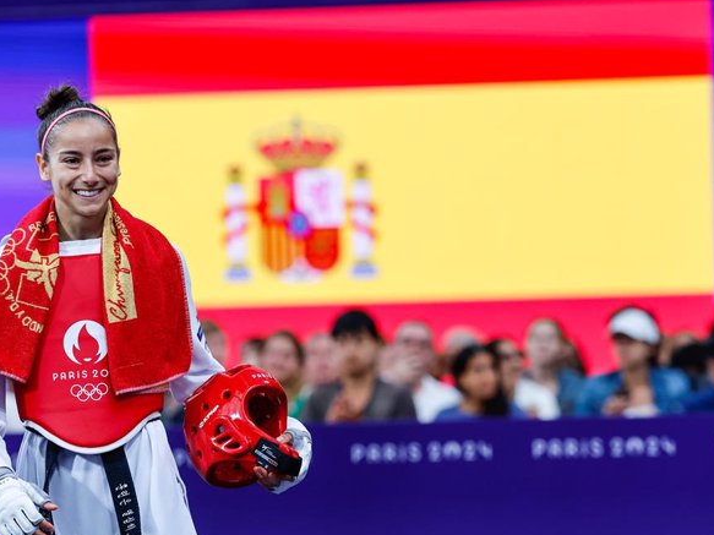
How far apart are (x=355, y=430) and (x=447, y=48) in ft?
12.9

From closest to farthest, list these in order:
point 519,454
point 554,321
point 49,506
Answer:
point 49,506 < point 519,454 < point 554,321

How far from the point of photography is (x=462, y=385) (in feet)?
43.3

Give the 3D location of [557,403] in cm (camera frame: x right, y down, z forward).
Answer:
(96, 65, 1412)

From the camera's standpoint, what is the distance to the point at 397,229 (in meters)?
15.6

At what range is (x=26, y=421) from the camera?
6.48m

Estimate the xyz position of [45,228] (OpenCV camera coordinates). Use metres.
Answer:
(-0.70, -0.09, 6.65)

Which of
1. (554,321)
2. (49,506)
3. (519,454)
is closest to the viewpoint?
(49,506)

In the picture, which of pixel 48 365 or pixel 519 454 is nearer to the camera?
pixel 48 365

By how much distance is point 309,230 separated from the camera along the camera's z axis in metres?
15.7

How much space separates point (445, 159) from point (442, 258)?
1.72 ft

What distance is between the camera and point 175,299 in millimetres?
6826

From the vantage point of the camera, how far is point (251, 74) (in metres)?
15.5

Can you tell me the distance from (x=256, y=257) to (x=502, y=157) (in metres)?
1.42

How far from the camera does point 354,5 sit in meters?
14.7

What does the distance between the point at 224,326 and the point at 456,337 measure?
4.03 ft

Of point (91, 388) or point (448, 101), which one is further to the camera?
point (448, 101)

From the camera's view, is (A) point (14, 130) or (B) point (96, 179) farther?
(A) point (14, 130)

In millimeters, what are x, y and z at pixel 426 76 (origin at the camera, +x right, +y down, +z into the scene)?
(367, -1003, 15495)

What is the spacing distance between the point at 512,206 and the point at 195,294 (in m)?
1.72

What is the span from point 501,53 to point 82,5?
2247 millimetres

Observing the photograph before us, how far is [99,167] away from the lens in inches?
257

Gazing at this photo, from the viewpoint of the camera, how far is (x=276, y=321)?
51.0ft
